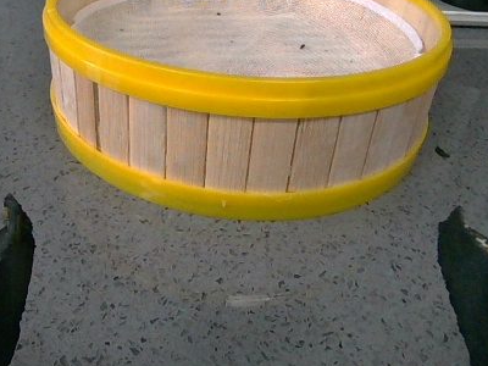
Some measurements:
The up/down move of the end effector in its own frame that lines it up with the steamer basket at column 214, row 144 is 3.2cm down.
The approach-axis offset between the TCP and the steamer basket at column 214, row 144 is 9.0cm.
